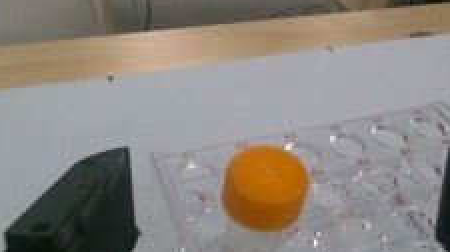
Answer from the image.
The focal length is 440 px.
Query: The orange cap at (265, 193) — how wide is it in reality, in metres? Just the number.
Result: 0.020
